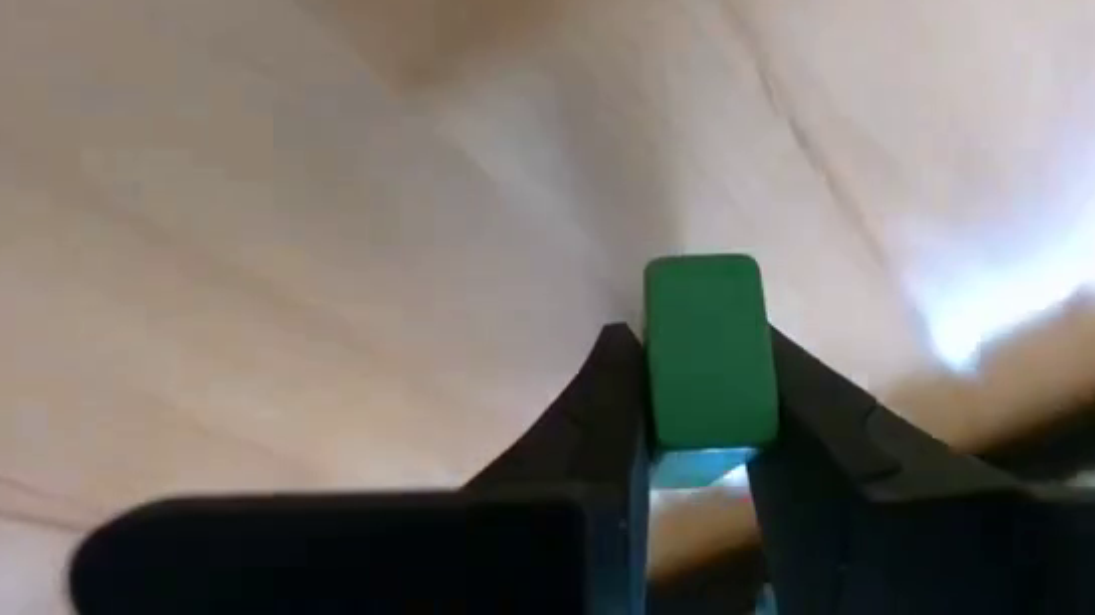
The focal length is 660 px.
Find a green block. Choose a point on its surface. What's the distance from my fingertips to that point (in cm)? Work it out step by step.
Where the fingertips would meet: at (689, 363), depth ≈ 10.9 cm
Green block: at (714, 386), depth ≈ 7.6 cm
Ahead = object depth - fingertip depth = 7.6 - 10.9 = -3.3 cm
Right of the fingertips ≈ 0.0 cm
Down from the fingertips ≈ -0.3 cm
Total distance = √(ahead² + right² + down²) = √((-3.3)² + 0.0² + (-0.3)²) = 3.3 cm
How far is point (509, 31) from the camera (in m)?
0.089
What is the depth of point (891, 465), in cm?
6.3
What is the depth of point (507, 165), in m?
0.105
